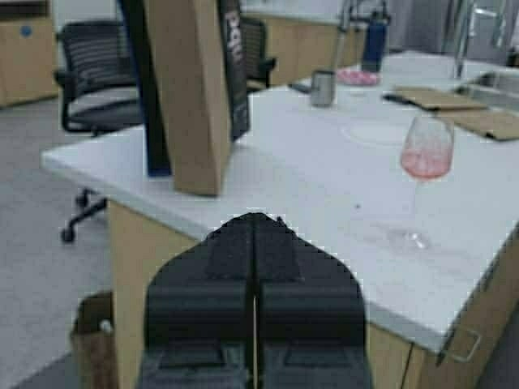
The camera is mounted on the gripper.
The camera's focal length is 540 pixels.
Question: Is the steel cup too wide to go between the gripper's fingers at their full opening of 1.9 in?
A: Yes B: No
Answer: A

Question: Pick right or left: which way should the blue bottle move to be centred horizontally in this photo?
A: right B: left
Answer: B

